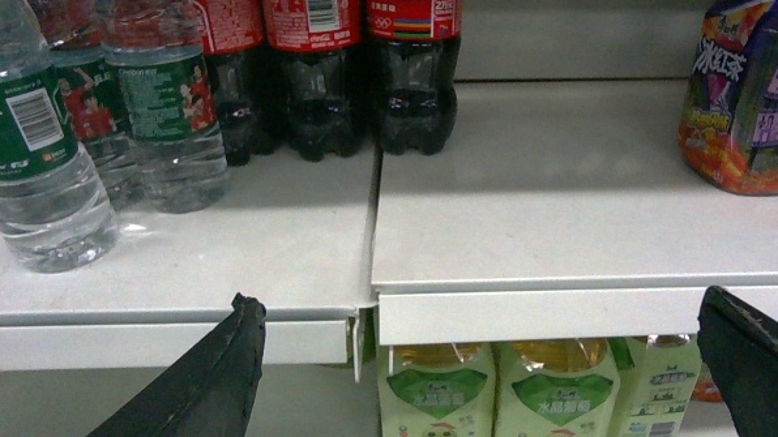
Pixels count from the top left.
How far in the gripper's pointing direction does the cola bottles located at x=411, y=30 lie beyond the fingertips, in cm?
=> The cola bottles located at x=411, y=30 is 33.0 cm ahead.
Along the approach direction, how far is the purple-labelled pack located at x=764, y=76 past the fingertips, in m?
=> Approx. 0.273 m.
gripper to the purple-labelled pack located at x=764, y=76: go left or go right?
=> The purple-labelled pack located at x=764, y=76? right.
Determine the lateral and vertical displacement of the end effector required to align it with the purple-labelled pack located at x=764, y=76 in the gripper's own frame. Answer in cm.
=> Go 21.4 cm to the right and 3.9 cm down.
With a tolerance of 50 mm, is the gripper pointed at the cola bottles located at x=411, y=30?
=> Yes.
